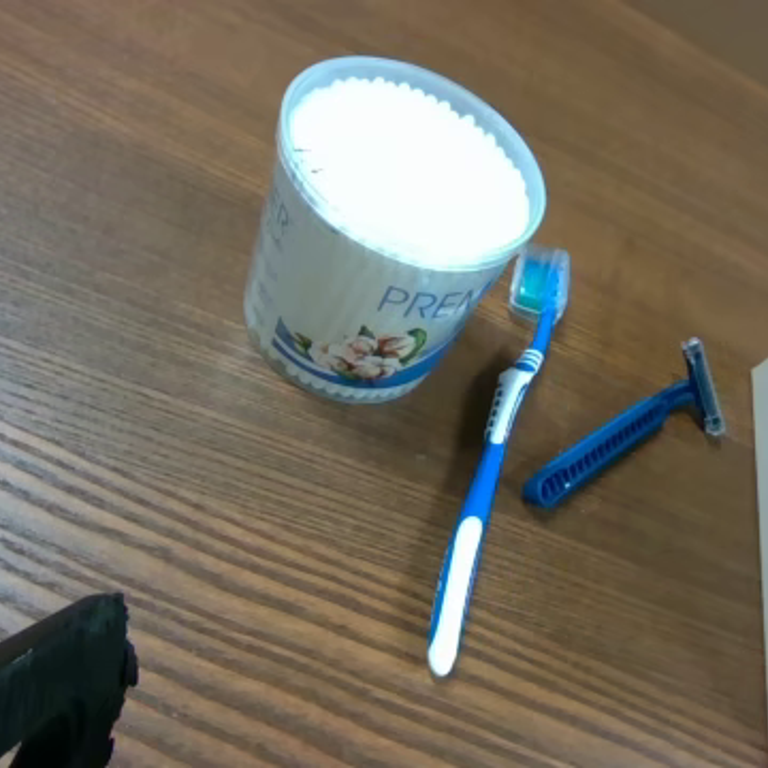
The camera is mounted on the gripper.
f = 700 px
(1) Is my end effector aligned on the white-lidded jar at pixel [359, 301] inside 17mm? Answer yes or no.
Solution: no
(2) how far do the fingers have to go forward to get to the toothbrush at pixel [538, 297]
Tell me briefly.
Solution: Estimated 214mm.
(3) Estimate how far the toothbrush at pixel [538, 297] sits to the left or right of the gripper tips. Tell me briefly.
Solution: Close to 31mm right.
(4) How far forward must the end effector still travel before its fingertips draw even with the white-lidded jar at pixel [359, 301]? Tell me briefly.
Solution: The white-lidded jar at pixel [359, 301]: 116mm.
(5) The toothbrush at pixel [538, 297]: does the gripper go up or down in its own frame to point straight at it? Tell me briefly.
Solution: Move down.
